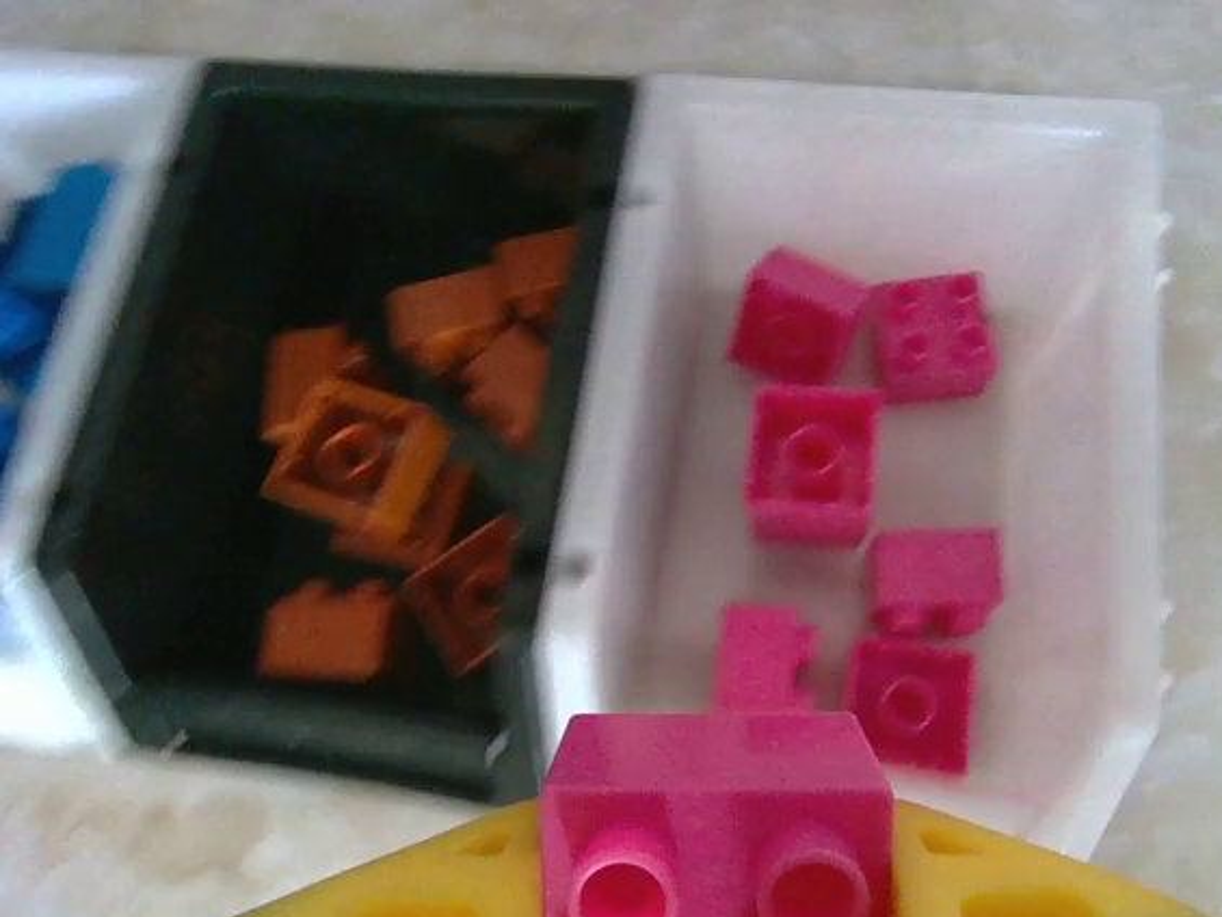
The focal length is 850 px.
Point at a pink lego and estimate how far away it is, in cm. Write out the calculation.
Position in the image: (719, 866)
Edge pixels: (543, 866), (892, 866)
Span in pixels = 892 - 543 = 349 px
True span ~ 3.1 cm
Depth = focal length * true span / span in pixels = 850 * 3.1 / 349 = 7.6 cm
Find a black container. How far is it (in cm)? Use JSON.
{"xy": [327, 714], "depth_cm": 20.9}
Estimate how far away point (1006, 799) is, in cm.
19.3
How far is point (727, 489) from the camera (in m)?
0.257
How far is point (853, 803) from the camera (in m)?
0.074
